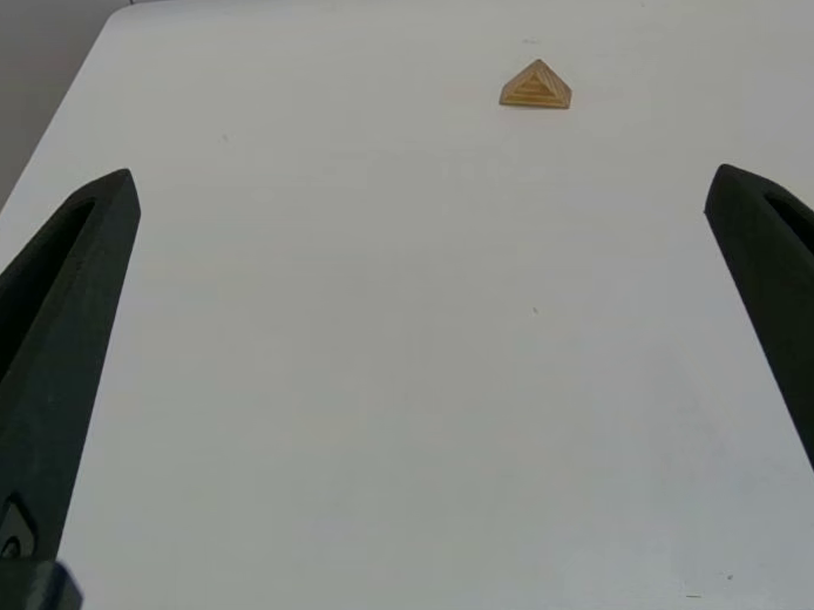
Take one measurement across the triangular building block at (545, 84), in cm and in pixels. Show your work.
True size ≈ 4.1 cm
Edges: (508, 81), (568, 86)
Apparent size = √((568 - 508)² + (86 - 81)²) = 60 px
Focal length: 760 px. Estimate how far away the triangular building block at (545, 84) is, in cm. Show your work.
Distance = focal length × true size / apparent size = 760 × 4.1 / 60 = 51.9 cm
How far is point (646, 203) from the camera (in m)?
0.44
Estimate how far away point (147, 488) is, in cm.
32.5
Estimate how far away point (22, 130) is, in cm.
82.4
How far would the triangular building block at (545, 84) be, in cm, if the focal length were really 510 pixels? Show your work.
Distance = focal length × true size / apparent size = 510 × 4.1 / 60 = 34.9 cm
